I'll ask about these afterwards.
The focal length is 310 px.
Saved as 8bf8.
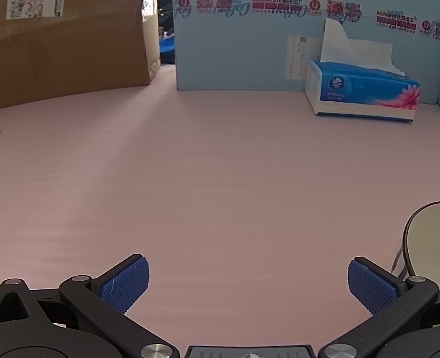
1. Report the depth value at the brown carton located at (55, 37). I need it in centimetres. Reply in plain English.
Roughly 48 centimetres from the viewpoint.
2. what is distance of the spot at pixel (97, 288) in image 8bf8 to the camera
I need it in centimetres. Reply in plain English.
It's about 9 centimetres away.
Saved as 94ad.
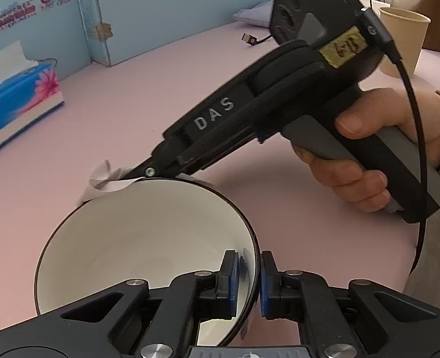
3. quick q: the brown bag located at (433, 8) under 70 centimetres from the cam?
yes
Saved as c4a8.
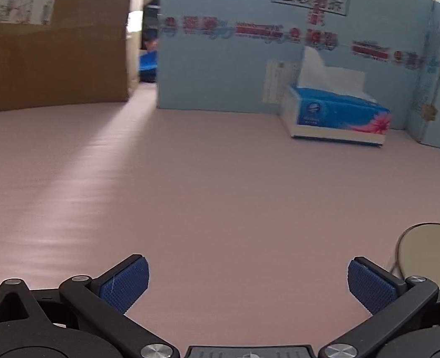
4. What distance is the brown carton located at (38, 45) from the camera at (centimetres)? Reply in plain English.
Maybe 46 centimetres.
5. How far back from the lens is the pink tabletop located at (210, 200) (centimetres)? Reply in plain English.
That's 30 centimetres.
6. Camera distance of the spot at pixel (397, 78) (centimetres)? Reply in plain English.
49 centimetres.
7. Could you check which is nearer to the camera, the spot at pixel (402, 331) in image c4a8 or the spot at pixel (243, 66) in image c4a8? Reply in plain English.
Going with the spot at pixel (402, 331) in image c4a8.
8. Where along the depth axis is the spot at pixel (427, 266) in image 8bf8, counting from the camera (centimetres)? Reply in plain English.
Close to 14 centimetres.
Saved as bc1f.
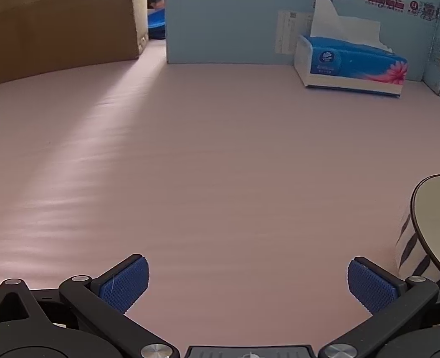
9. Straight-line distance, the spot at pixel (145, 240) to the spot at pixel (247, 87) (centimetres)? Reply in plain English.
Around 28 centimetres.
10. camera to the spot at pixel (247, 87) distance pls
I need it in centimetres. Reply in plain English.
The depth is 41 centimetres.
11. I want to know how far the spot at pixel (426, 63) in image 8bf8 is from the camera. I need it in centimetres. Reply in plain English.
44 centimetres or so.
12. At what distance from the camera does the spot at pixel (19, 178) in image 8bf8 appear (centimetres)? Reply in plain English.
I'd say 31 centimetres.
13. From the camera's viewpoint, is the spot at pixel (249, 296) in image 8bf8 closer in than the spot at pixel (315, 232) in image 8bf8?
yes
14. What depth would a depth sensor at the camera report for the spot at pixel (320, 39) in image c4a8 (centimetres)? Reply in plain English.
Its depth is about 46 centimetres.
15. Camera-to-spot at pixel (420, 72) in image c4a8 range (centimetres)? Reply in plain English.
Approximately 48 centimetres.
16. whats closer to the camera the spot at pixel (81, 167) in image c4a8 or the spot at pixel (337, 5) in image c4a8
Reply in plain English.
That would be the spot at pixel (81, 167) in image c4a8.
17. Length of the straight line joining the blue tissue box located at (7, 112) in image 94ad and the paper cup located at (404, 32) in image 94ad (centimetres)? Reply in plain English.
~52 centimetres
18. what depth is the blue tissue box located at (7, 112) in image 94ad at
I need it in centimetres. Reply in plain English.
Depth: 32 centimetres.
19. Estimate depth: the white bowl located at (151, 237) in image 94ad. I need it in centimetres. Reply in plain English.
I'd say 17 centimetres.
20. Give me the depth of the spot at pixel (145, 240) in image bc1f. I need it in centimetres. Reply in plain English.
Close to 21 centimetres.
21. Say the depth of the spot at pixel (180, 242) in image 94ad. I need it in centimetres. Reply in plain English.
I'd estimate 17 centimetres.
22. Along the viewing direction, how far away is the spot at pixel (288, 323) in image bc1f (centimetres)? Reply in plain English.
Depth: 16 centimetres.
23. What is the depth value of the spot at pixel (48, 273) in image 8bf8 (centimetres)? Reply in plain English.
The depth is 20 centimetres.
